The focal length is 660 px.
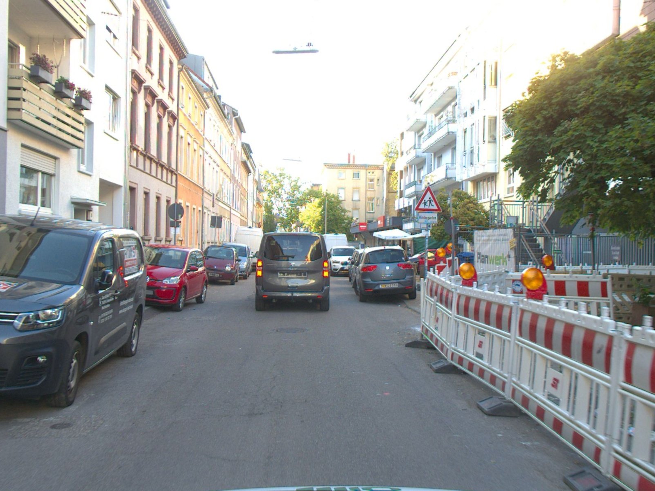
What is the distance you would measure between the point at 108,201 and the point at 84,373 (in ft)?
56.6

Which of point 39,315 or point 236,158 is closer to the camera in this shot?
point 39,315

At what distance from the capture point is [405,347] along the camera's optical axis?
10.7 metres

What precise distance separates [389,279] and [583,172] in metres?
9.51

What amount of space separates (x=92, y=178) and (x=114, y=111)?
4.10 meters

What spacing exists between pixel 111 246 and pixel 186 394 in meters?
2.10

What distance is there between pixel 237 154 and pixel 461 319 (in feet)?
212

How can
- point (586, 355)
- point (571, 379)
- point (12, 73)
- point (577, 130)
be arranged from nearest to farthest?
point (586, 355)
point (571, 379)
point (577, 130)
point (12, 73)

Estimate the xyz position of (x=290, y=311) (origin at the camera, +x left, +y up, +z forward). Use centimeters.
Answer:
(90, -156, 1621)

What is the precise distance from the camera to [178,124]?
3384cm

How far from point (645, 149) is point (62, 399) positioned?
8.40 m

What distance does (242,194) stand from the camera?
79.6 meters

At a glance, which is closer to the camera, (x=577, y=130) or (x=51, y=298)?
(x=51, y=298)

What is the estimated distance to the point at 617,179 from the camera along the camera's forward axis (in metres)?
9.97

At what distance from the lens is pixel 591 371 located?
4.95 meters

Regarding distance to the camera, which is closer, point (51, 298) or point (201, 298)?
point (51, 298)

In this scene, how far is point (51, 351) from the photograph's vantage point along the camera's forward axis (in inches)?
236

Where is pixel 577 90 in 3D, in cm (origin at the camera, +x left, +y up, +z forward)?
(-400, 237, 1067)

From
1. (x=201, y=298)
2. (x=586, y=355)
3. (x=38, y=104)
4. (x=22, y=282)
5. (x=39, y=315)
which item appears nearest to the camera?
(x=586, y=355)

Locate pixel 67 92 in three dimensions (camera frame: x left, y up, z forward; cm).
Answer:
(610, 343, 1538)

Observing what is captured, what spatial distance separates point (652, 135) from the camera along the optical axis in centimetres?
949

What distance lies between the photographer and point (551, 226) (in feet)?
76.5

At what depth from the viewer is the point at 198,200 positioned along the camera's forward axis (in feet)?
138
